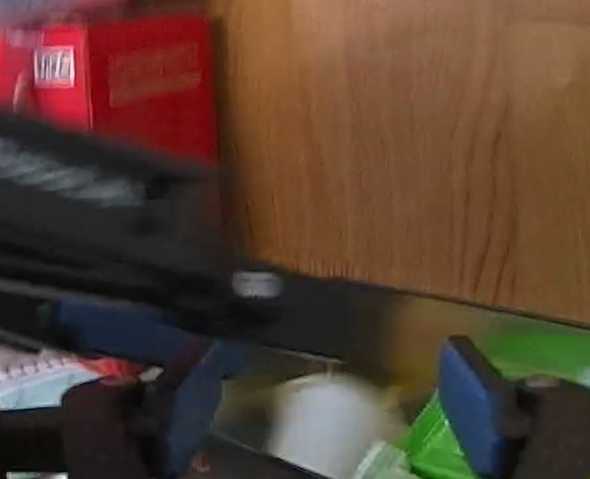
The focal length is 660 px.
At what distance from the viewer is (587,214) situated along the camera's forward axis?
305 mm

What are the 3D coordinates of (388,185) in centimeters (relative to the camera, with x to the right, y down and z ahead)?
(5.0, -2.9, 36.0)

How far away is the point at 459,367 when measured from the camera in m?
0.112

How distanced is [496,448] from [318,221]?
0.309 m

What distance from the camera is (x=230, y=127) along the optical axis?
0.407m

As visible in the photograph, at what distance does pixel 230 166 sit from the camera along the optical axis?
0.417 meters

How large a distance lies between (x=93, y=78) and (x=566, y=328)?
24.5 cm

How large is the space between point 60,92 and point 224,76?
0.107 meters

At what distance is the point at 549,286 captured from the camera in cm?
33.2

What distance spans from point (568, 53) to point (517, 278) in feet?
0.399

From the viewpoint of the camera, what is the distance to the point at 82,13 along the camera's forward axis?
1.080 ft

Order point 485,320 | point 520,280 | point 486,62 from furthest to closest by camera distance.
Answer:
point 520,280, point 486,62, point 485,320

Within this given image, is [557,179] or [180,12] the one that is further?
[180,12]

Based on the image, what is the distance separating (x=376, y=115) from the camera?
1.146ft

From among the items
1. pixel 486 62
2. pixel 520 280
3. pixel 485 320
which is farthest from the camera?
pixel 520 280

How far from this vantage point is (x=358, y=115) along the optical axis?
0.355m

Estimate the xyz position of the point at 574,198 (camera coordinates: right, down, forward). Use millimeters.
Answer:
(134, -18, 305)

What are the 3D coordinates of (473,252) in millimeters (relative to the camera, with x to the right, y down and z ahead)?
(94, 7, 348)

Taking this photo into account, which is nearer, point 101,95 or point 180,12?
point 101,95

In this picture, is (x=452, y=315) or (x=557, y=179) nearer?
(x=452, y=315)

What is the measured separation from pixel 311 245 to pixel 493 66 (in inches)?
6.10

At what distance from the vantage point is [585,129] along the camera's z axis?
28.8cm
